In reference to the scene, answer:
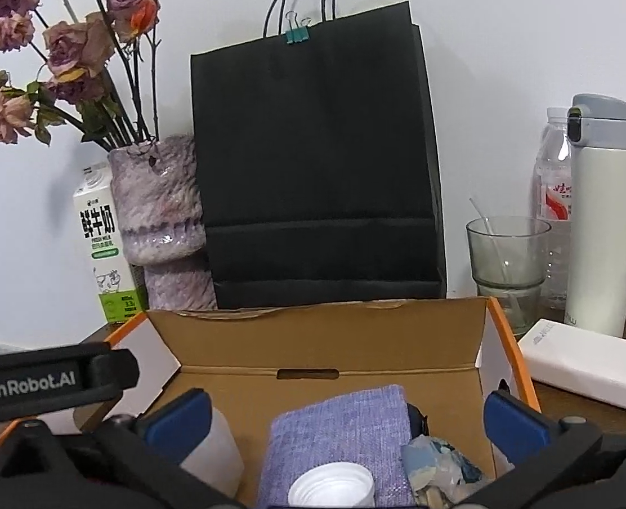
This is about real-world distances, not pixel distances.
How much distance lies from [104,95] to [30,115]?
0.395 feet

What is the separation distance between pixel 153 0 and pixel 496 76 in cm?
36.8

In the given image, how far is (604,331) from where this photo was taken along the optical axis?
31.1 centimetres

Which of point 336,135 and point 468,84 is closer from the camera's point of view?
point 336,135

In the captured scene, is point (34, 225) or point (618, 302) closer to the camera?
point (618, 302)

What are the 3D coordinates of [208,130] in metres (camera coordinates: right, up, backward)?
(-0.115, 0.136, -0.435)

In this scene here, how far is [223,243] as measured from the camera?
1.519ft

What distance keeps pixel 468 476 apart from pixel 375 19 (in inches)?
14.31

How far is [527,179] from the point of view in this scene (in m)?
0.438

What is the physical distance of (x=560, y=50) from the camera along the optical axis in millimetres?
376

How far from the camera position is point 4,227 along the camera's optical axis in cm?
79.8

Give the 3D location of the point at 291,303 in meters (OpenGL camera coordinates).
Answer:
(-0.024, -0.053, -0.454)

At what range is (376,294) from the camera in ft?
1.368

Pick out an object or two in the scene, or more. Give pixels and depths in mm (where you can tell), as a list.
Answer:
- translucent container [217, 442]
- white power bank [605, 375]: 251 mm

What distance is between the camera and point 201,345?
397 mm

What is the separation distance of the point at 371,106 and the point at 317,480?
310 millimetres

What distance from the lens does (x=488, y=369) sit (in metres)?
0.295

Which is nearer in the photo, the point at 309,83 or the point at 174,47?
the point at 309,83
